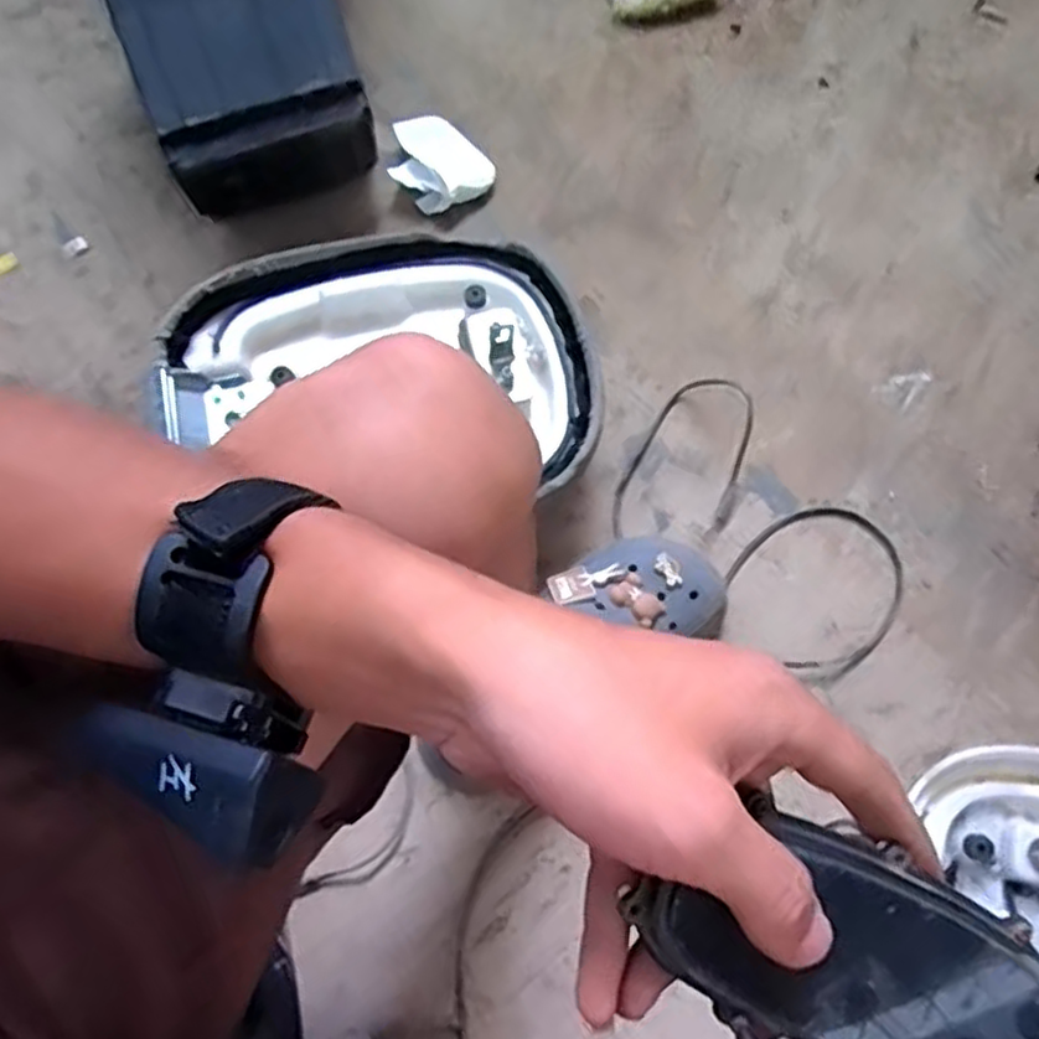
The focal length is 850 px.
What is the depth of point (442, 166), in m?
0.859
